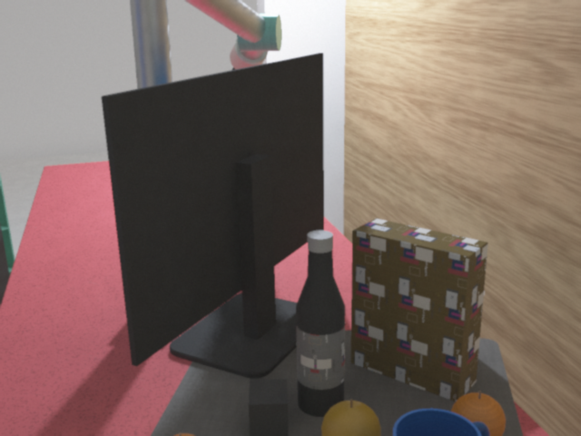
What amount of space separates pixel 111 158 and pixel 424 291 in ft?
1.345

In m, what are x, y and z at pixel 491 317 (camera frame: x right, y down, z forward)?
(0.458, 0.226, 1.481)

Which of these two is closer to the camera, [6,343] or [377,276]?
[377,276]

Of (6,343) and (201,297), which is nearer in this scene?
(201,297)

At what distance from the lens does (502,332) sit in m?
1.444

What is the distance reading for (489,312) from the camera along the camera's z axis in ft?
4.875

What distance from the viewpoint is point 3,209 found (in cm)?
235.3

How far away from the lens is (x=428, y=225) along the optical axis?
174.0 centimetres

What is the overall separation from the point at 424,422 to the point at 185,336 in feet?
1.417

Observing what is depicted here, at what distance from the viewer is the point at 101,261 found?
1300mm

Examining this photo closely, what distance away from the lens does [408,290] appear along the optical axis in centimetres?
83.0

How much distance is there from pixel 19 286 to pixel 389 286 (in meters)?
0.717

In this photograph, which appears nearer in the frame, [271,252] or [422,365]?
[422,365]

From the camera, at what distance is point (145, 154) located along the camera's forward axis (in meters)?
0.731

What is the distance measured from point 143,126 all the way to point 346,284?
1.863ft

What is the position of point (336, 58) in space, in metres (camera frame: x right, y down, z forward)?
(0.168, -0.584, 2.385)

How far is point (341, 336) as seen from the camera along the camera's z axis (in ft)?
2.581
